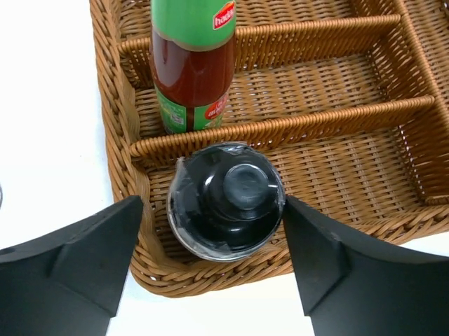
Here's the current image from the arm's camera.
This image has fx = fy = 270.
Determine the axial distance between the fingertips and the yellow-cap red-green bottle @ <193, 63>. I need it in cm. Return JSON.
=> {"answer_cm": 5.2}
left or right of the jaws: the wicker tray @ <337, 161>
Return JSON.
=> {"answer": "right"}
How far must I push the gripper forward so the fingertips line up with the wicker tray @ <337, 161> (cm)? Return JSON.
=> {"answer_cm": 9.5}
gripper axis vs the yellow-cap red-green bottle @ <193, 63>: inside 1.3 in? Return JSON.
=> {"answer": false}
